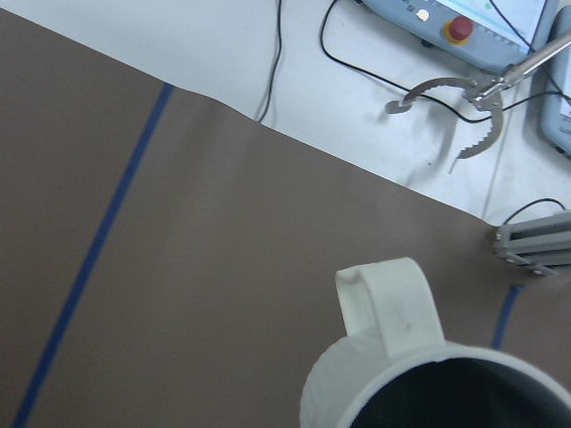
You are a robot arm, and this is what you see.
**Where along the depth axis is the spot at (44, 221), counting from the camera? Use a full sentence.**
The z-distance from the camera to the spot at (44, 221) is 425 mm.

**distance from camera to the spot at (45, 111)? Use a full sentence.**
Seen from the camera, the spot at (45, 111) lies at a depth of 438 mm.

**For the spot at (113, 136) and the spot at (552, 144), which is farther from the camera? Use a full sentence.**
Between the spot at (113, 136) and the spot at (552, 144), the more distant from the lens is the spot at (552, 144).

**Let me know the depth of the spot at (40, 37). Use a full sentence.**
In this image, the depth of the spot at (40, 37) is roughly 447 mm.

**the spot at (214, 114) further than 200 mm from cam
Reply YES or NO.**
YES

